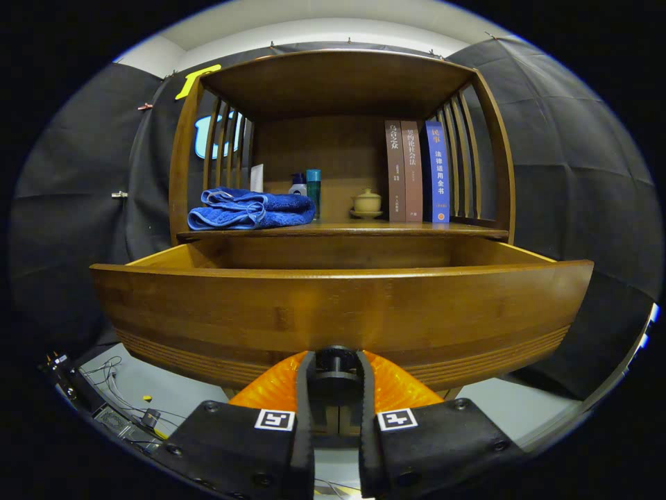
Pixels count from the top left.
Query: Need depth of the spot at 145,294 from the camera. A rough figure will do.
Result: approximately 0.14 meters
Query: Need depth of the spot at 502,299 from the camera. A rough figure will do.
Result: approximately 0.13 meters
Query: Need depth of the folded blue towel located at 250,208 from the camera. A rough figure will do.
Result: approximately 0.31 meters
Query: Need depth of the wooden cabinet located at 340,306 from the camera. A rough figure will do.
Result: approximately 0.13 meters
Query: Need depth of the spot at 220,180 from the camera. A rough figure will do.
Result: approximately 0.43 meters
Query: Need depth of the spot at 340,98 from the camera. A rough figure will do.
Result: approximately 0.45 meters
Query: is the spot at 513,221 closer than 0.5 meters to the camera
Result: yep
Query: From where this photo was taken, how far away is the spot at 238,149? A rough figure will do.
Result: approximately 0.50 meters
